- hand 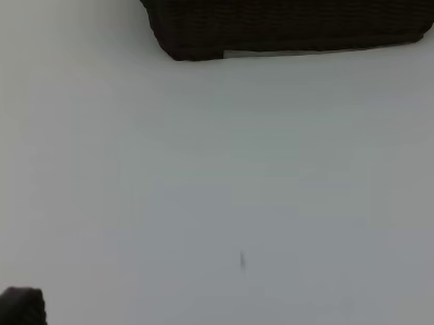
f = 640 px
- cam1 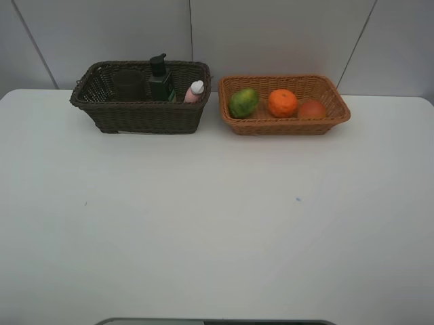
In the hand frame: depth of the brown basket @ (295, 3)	19.2 inches
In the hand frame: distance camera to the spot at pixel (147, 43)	21.6 inches
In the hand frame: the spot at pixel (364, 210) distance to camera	17.6 inches
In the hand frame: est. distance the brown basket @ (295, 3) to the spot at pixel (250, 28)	1.7 inches
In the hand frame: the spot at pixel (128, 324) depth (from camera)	15.3 inches
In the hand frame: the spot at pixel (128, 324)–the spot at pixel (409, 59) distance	12.9 inches
